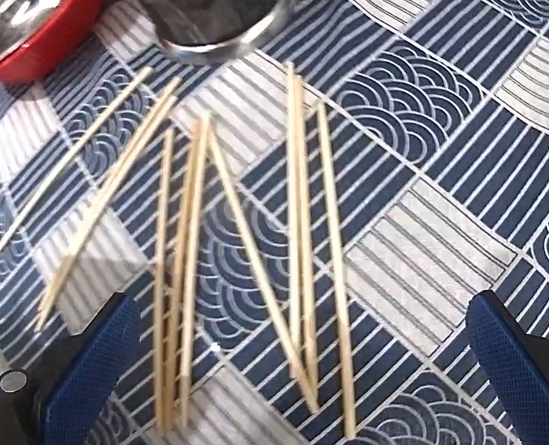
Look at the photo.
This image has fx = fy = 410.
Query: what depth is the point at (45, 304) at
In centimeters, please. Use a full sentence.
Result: From where the picture was taken, the point at (45, 304) is about 25 cm away.
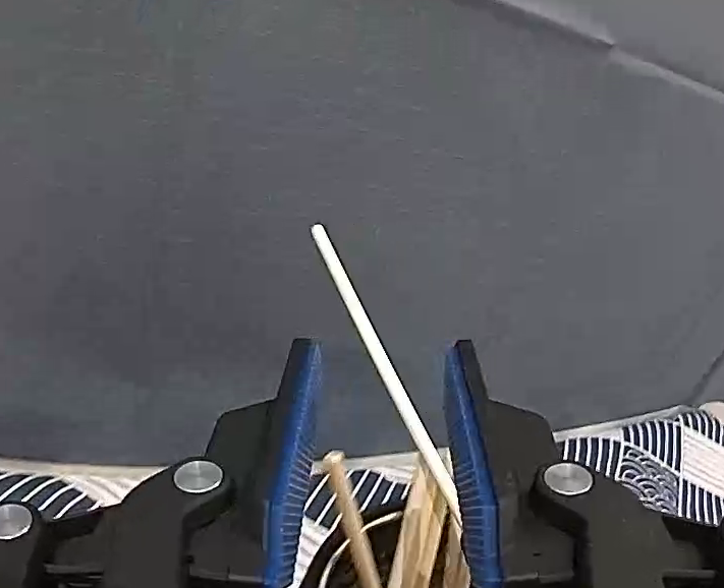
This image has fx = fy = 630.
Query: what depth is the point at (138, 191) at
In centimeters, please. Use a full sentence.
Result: From where the picture was taken, the point at (138, 191) is about 26 cm away.
